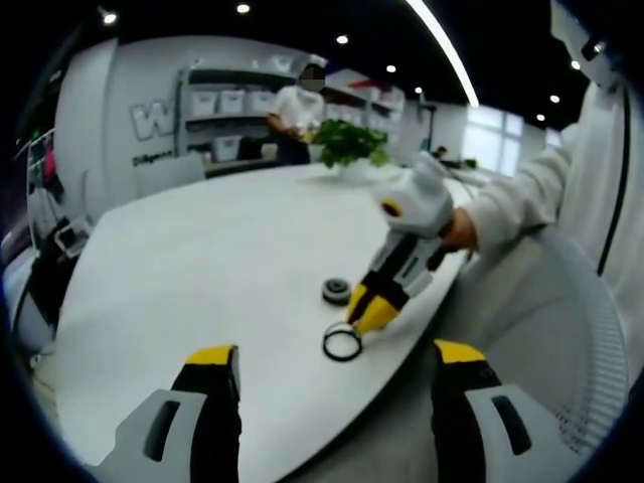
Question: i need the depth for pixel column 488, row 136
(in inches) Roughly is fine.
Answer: 131 inches

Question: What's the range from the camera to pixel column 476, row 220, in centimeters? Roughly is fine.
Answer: 24 centimeters

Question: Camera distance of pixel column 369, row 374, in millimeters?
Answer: 197 millimeters

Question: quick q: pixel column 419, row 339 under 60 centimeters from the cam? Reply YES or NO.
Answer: YES

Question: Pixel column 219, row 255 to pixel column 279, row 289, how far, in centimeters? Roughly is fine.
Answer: 16 centimeters

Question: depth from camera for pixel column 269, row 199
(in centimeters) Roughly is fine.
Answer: 69 centimeters

